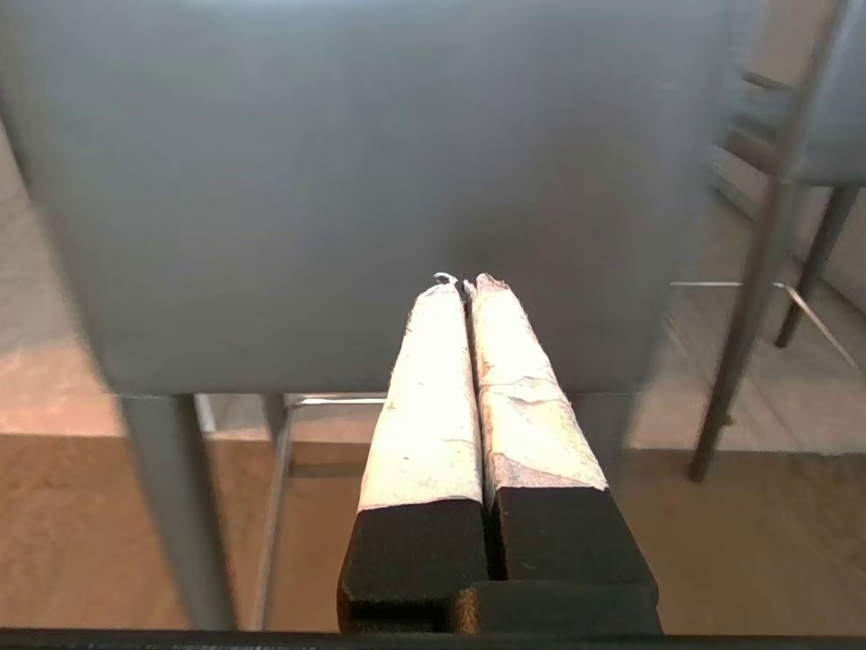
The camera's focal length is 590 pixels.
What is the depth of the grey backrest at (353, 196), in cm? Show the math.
Actual size ≈ 36.1 cm
Opposite edges: (32, 196), (704, 196)
Size in pixels = 704 − 32 = 672 px
Distance from the camera = focal length × actual size ÷ size in pixels = 590 × 36.1 ÷ 672 = 31.7 cm
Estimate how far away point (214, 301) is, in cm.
35.1
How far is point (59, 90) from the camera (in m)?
0.280
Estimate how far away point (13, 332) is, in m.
1.405
